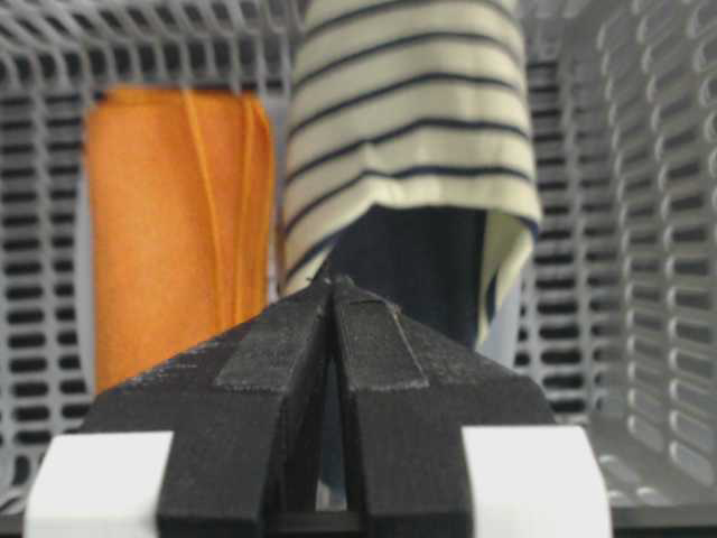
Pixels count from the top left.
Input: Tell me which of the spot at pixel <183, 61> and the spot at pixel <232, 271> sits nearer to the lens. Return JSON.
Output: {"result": "spot at pixel <232, 271>"}
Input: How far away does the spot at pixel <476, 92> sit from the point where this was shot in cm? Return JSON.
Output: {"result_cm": 27.4}
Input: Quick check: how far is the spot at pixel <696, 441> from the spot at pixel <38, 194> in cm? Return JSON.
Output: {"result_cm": 37.4}
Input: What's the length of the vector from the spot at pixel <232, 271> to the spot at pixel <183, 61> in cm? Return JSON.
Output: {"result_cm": 14.0}
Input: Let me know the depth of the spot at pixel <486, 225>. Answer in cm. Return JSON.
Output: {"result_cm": 30.2}
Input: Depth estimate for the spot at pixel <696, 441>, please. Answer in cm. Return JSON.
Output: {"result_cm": 33.9}
